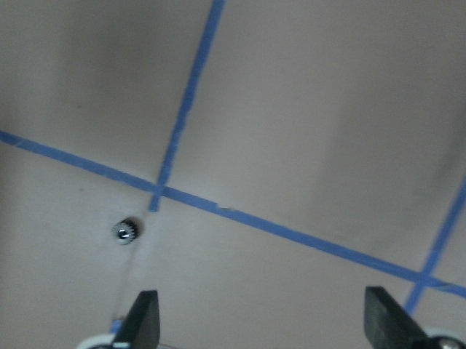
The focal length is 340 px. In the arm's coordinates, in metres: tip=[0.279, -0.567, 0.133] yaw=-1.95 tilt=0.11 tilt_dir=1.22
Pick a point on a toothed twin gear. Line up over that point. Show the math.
Toothed twin gear: pixel (125, 232)
Spot straight below the gripper: (266, 225)
Gap right in the picture ≈ -0.131 m
Gap up in the picture ≈ -0.008 m
Picture right, in the arm's axes = (cos(yaw), sin(yaw)) = (cos(-1.95), sin(-1.95)) = (-0.370, -0.929)
Picture up, in the arm's axes = (-sin(yaw), cos(yaw)) = (0.929, -0.370)
Move = gap right * picture right + gap up * picture up = -0.131 * (-0.370, -0.929) + (-0.008) * (0.929, -0.370) = (0.041, 0.125) m
New position = tip + move = (0.279, -0.567) + (0.041, 0.125) = (0.320, -0.442) m
Length of the move = sqrt(0.041^2 + 0.125^2) = 0.132 m
Lined up to begin with (within 0.02 m)? 0.132 >= 0.02, so no
